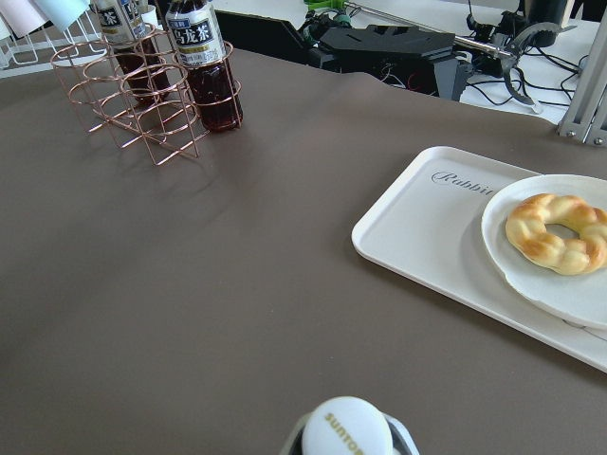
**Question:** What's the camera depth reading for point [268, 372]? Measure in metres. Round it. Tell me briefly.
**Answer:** Somewhere near 0.39 m.

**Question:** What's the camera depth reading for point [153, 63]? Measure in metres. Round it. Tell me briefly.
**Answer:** Somewhere near 0.71 m.

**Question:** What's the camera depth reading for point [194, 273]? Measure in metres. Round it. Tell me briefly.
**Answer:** Somewhere near 0.48 m.

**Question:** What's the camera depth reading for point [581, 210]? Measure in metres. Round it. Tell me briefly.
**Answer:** Somewhere near 0.45 m.

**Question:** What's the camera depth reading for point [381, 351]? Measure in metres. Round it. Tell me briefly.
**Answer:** Somewhere near 0.39 m.

